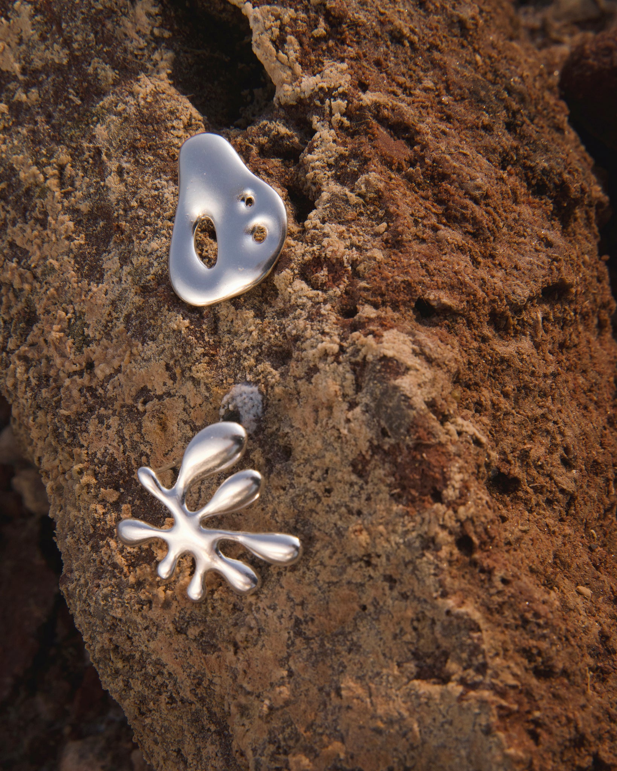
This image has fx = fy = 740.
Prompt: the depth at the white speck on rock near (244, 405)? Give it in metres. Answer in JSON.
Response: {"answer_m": 0.159}

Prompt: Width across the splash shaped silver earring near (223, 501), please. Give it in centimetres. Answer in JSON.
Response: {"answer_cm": 3.3}

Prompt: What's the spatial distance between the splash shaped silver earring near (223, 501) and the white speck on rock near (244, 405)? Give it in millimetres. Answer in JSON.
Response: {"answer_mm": 21}

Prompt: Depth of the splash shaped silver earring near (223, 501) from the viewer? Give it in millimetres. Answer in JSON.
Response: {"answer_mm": 152}

